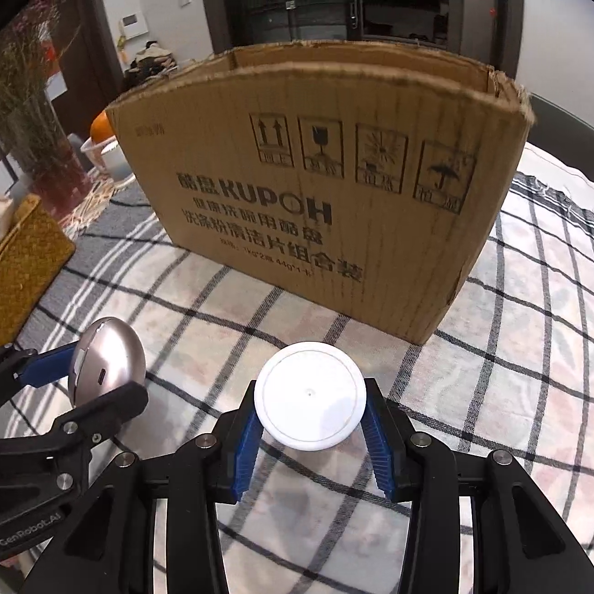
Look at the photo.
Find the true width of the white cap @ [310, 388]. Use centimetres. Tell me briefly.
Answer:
To grasp the white cap @ [310, 388], the gripper must open about 3.8 cm.
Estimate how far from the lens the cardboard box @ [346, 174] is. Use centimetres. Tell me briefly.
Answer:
Measured from the camera, the cardboard box @ [346, 174] is 9.2 cm away.
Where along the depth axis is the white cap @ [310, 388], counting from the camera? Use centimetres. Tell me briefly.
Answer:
The white cap @ [310, 388] is at a depth of 9.4 cm.
